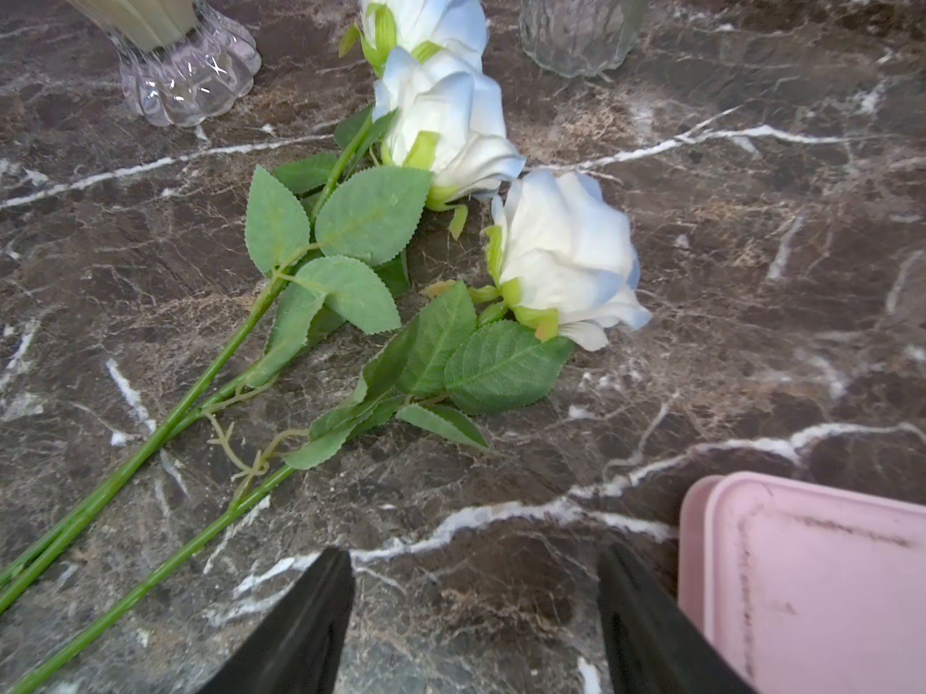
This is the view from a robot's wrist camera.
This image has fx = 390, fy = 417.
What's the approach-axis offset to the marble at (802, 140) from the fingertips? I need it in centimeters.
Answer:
roughly 19.1 centimeters
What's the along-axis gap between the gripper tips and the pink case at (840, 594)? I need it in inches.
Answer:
roughly 0.7 inches
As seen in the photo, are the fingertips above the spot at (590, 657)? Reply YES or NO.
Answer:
YES
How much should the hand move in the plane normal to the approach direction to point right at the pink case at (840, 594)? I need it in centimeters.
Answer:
right 12.0 centimeters, down 3.5 centimeters
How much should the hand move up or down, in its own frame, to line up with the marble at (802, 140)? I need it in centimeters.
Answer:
up 8.8 centimeters
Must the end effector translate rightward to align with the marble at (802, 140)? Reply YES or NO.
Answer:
YES
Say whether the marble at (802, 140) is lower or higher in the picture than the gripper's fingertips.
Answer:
higher
